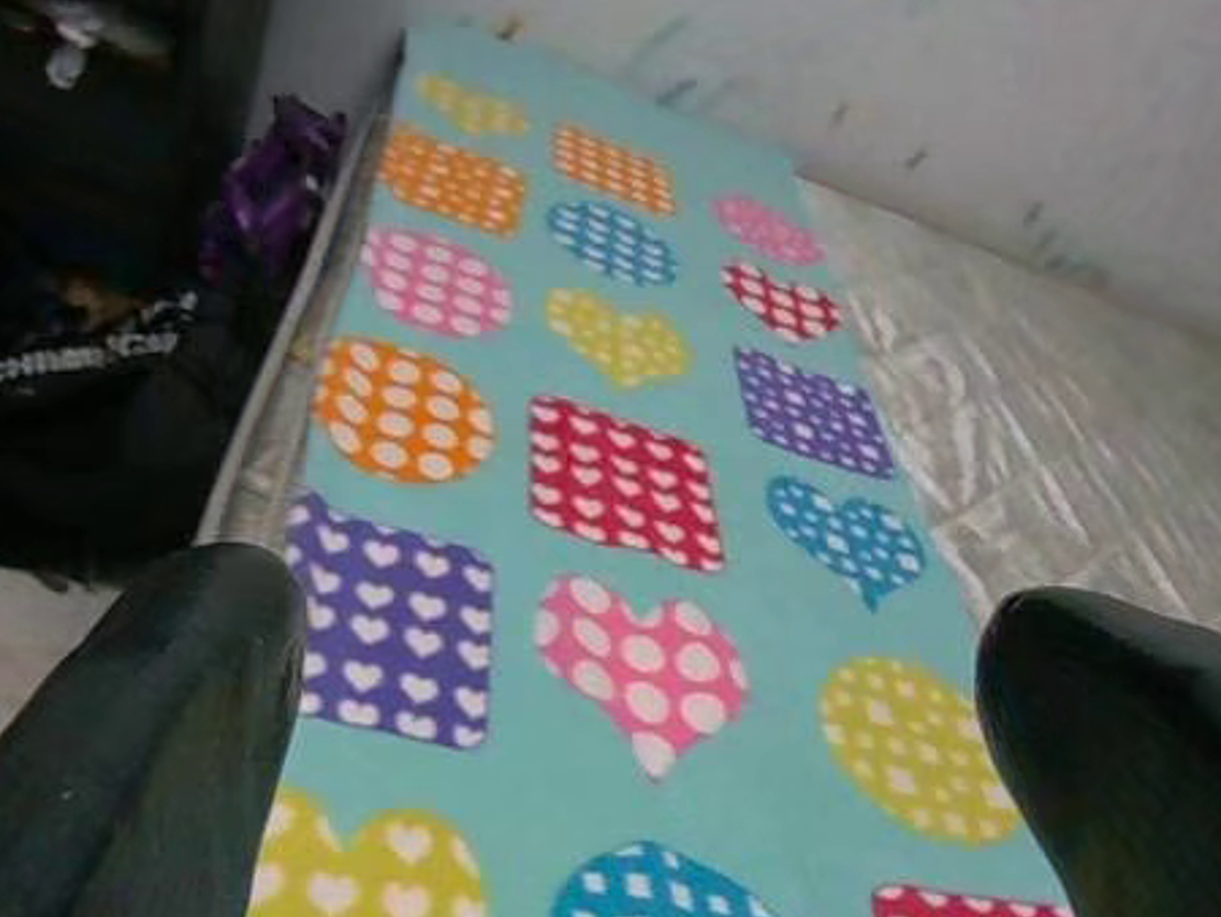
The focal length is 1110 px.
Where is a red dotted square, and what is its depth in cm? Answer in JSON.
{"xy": [617, 481], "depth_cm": 72.7}
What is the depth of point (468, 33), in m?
1.214
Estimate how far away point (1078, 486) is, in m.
0.995
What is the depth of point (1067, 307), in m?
1.381
